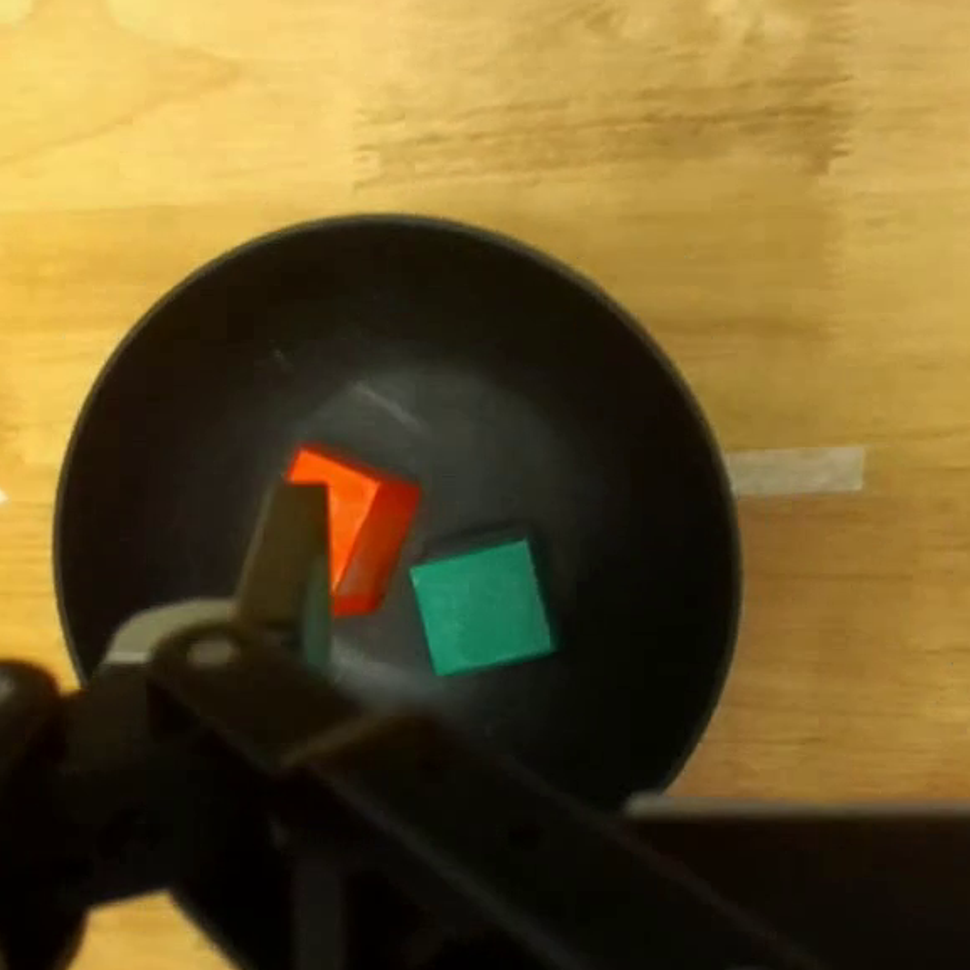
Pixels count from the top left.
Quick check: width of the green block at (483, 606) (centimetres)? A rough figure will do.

I'd say 3 cm.

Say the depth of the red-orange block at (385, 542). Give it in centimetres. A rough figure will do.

Close to 35 cm.

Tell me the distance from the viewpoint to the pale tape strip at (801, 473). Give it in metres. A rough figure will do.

It's 0.34 m away.

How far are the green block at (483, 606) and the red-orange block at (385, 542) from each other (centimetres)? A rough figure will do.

Looks like 3 cm.

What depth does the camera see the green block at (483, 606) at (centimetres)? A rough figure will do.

Roughly 34 cm.

